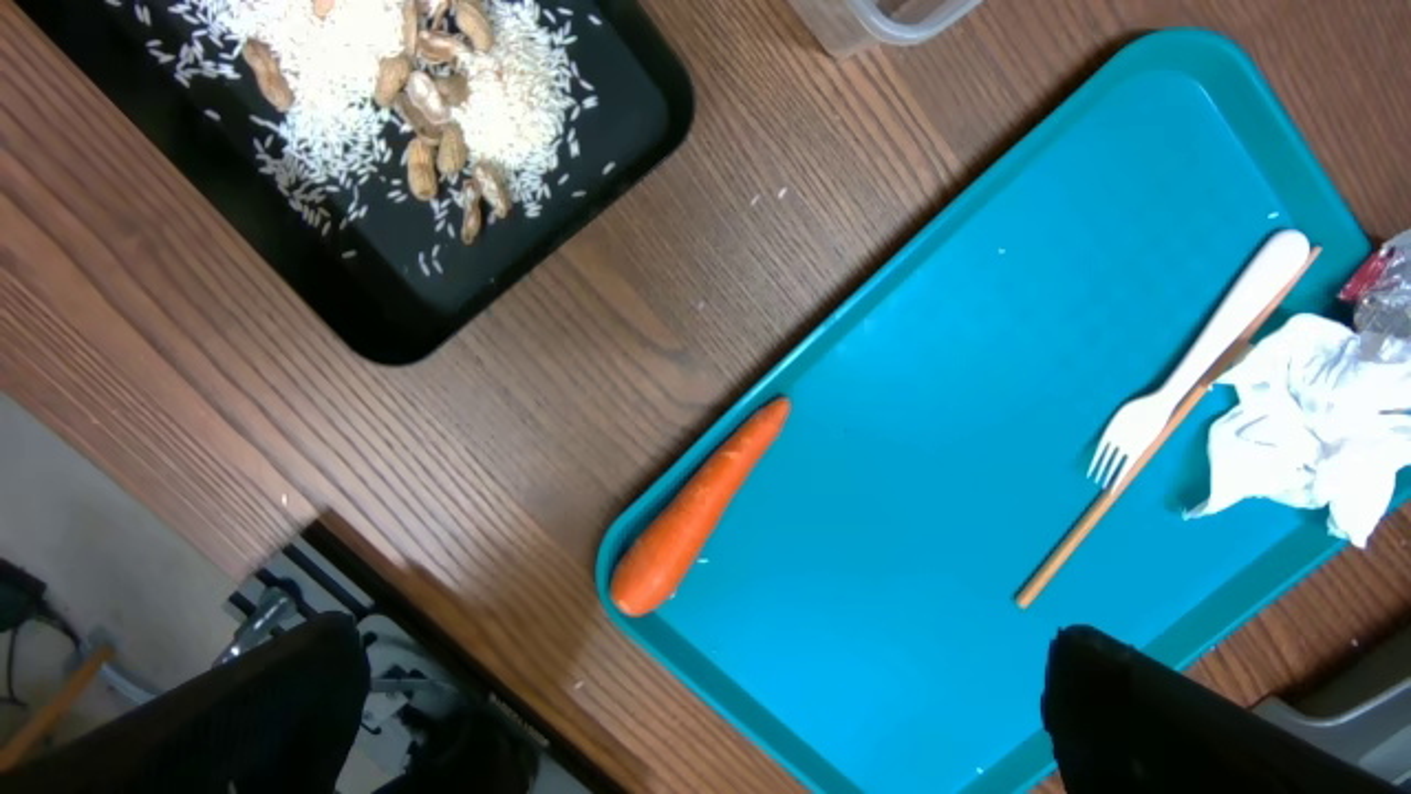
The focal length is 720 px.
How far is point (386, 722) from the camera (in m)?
0.375
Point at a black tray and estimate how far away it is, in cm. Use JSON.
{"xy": [393, 309], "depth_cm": 34.2}
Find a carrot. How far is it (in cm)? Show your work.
Location: (664, 552)
Edge pixels: (622, 609), (781, 397)
Size in pixels = √((781 − 622)² + (609 − 397)²) = 265 px
Physical size ≈ 13.4 cm
Depth = focal length × physical size ÷ size in pixels = 720 × 13.4 ÷ 265 = 36.4 cm
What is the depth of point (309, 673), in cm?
8.2
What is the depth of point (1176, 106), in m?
0.343
